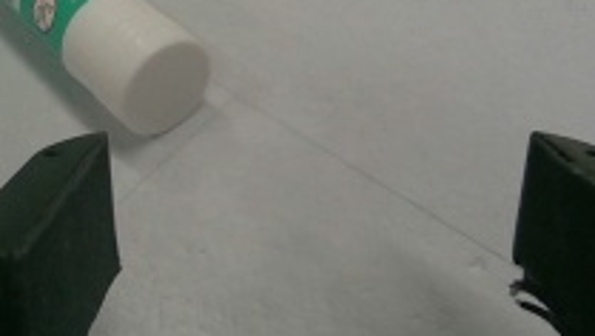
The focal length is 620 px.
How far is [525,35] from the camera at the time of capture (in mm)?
167

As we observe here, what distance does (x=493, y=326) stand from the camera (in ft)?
0.40

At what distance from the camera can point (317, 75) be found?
0.16 metres

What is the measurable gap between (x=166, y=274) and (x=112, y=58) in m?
0.05

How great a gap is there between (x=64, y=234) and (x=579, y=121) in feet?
0.40

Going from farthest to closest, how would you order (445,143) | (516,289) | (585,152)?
(445,143)
(516,289)
(585,152)

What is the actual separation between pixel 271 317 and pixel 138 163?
0.05 m

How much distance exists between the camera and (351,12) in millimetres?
173

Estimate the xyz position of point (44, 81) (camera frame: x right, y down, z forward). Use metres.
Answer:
(-0.068, -0.023, 0.161)

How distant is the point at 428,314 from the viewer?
123 millimetres

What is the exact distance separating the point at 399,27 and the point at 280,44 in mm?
33

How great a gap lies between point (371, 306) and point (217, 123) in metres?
0.06

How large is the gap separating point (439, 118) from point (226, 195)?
0.06 m

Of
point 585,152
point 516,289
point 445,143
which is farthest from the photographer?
point 445,143

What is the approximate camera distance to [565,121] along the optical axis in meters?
0.15

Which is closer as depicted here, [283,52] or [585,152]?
[585,152]

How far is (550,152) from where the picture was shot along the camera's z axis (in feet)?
0.29

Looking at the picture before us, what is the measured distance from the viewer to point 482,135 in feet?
0.49

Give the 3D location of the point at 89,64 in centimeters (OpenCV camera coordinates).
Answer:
(-4.7, -2.4, 13.7)

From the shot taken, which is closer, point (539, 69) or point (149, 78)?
point (149, 78)

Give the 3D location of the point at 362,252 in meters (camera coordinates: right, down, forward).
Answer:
(0.013, 0.017, 0.131)

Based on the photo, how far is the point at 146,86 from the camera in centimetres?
13.5

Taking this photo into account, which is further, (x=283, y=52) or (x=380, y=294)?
(x=283, y=52)
